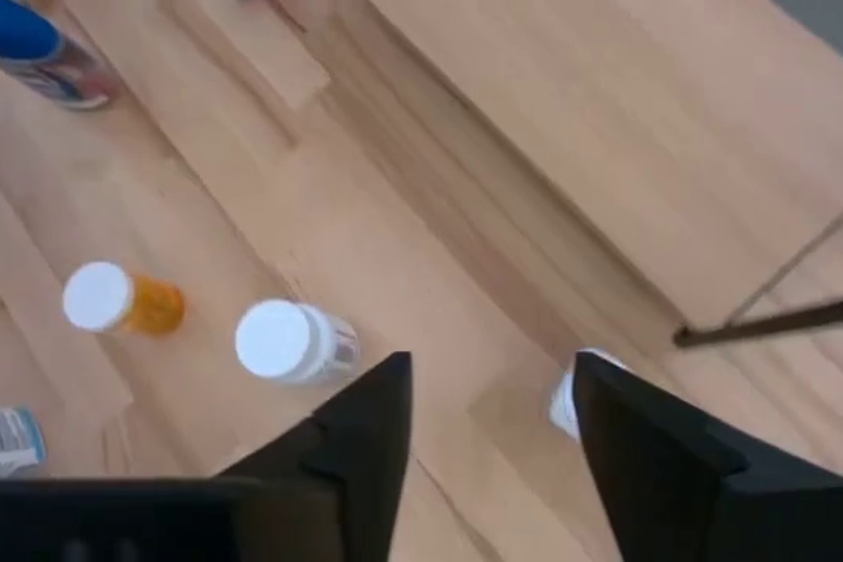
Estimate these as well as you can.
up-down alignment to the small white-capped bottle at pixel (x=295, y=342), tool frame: 7.1cm down
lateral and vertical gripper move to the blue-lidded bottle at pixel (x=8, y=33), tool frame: 32.1cm left / 9.7cm up
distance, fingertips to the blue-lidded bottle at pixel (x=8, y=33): 44.8cm
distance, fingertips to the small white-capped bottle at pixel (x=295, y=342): 19.3cm
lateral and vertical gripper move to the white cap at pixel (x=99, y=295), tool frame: 23.8cm left / 6.6cm down
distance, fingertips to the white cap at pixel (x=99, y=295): 32.1cm
